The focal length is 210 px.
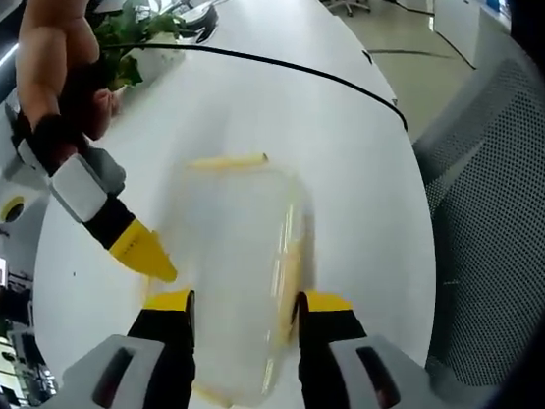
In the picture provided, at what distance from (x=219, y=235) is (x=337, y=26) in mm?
480

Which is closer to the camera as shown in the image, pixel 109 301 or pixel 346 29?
pixel 109 301

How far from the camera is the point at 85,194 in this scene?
7.0cm

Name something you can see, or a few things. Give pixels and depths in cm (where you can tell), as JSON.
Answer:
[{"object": "white table", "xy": [341, 144], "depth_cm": 21.5}, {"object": "green plant", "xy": [139, 30]}, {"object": "clear plastic container", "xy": [234, 262]}, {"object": "black cable", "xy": [282, 63]}, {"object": "mesh office chair", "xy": [498, 232]}]

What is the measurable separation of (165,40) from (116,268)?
58.4 centimetres

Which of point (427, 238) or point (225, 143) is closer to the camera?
point (427, 238)

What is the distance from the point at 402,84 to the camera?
1.121 m

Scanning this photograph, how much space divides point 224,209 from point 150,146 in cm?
22.4

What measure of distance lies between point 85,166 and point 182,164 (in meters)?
0.212

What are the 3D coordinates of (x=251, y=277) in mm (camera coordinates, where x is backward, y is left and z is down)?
(-192, 19, 71)

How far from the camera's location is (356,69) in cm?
25.0

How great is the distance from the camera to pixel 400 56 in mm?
1214

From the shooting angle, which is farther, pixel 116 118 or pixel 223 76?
pixel 116 118

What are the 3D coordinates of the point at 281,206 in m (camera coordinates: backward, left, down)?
(-0.209, -0.009, 0.002)

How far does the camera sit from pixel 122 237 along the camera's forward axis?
0.087 meters

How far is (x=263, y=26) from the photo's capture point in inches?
15.49

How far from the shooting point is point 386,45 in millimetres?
1291

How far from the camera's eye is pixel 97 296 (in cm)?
24.2
